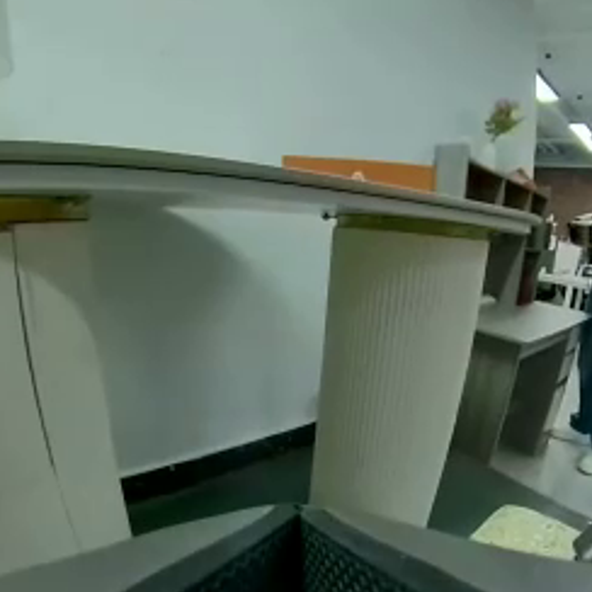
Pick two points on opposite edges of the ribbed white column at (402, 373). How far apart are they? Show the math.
Actual size ~ 25.3 cm
Endpoints: (324, 361), (461, 382)
Size in pixels = sqrt((461 - 324)**2 + (382 - 361)**2) = 139 px
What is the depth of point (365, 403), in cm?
62.2
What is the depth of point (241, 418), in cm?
100.7
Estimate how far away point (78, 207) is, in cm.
32.6
